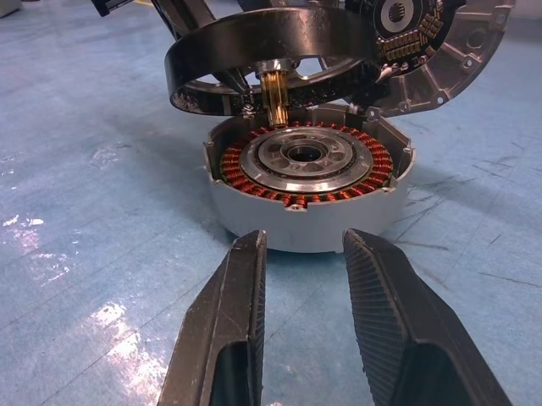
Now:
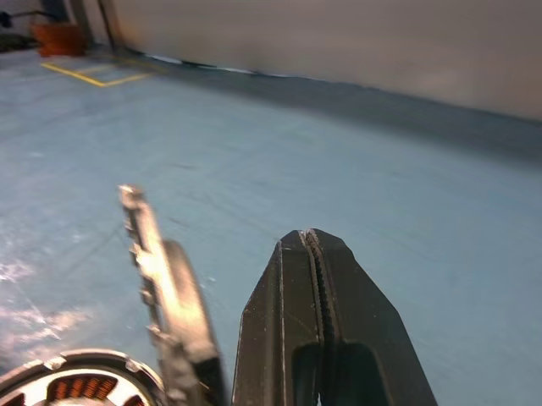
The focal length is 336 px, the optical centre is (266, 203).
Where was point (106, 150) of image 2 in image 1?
hidden
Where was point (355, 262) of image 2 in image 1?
on the gripper
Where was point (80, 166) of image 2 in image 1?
hidden
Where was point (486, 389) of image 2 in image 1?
out of view
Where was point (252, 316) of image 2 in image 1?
on the gripper
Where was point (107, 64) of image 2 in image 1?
out of view
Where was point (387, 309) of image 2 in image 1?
on the gripper
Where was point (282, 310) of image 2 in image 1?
on the gripper
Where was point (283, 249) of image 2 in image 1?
on the gripper
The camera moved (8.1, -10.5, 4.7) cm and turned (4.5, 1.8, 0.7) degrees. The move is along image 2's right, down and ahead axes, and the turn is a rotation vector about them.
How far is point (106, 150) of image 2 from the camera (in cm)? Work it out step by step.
Same point in image 1: hidden, so can't triangulate
Depth ≈ 39.1 cm
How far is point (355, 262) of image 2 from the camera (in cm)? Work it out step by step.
Same point in image 1: it moves with the camera, so can't triangulate
Depth ≈ 7.8 cm
